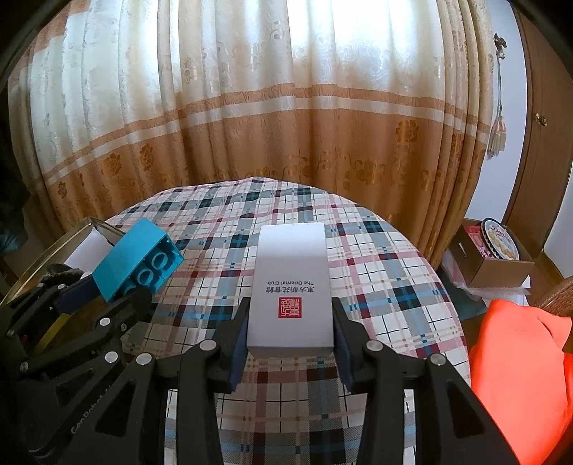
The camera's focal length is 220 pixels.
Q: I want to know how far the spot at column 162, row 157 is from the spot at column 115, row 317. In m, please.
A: about 0.62 m
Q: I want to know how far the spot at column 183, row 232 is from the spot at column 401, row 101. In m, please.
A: about 0.65 m
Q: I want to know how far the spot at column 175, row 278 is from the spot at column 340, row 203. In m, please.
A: about 0.23 m
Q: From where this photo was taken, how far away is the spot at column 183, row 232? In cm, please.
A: about 28 cm
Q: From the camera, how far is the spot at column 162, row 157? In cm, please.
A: about 55 cm
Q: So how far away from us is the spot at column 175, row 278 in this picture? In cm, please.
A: about 22 cm
